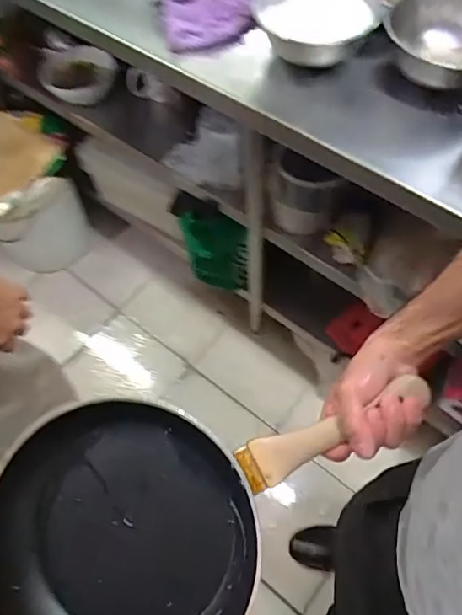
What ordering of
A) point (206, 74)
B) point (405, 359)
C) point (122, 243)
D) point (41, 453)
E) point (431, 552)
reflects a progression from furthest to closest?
1. point (122, 243)
2. point (206, 74)
3. point (41, 453)
4. point (405, 359)
5. point (431, 552)

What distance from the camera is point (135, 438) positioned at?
52.4 centimetres

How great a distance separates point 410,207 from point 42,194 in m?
1.032

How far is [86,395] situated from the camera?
1.374m

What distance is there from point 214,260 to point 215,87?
22.35 inches

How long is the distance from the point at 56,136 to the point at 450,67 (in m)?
1.119

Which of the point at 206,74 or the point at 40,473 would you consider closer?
the point at 40,473

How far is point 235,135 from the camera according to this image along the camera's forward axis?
968mm

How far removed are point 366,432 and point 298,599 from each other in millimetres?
937

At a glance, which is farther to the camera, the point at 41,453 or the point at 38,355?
the point at 38,355

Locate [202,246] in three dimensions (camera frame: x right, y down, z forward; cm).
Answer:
(-7.2, -15.5, 121.9)

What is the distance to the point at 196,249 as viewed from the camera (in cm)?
122.6

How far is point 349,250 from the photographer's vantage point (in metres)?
0.908

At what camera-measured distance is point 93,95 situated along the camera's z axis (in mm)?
1217

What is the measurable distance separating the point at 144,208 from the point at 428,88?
0.903 m

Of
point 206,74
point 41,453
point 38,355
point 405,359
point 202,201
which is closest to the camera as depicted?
point 405,359

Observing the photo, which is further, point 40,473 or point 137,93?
point 137,93

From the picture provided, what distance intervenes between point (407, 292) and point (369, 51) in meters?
0.412

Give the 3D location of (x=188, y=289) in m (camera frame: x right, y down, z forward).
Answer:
(-0.137, -0.058, 1.542)

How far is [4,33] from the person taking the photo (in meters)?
1.210

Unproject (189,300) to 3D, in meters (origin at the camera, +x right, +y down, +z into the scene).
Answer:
(-0.134, -0.023, 1.542)

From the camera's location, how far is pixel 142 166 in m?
1.211

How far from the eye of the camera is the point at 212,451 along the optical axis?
18.56 inches
